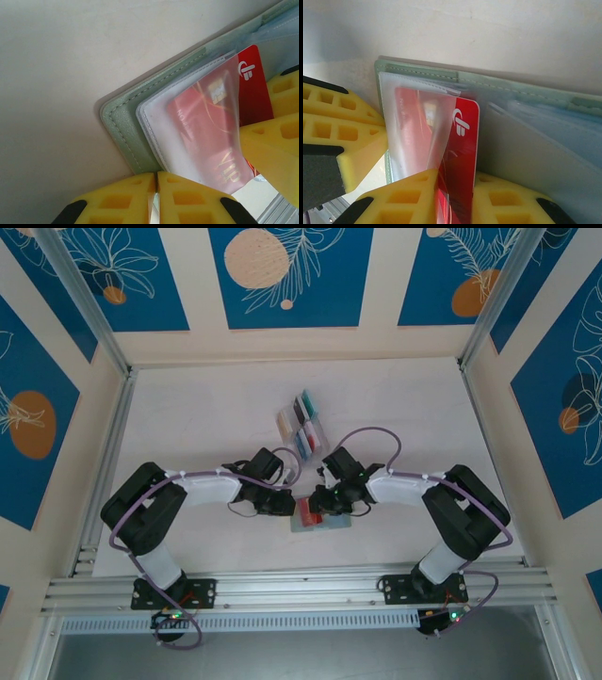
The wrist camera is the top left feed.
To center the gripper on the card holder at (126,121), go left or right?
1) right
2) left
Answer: 2)
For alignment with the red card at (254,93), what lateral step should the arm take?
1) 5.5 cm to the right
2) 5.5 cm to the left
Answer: 1)
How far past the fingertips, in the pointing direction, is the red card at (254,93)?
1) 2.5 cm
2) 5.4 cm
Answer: 1)
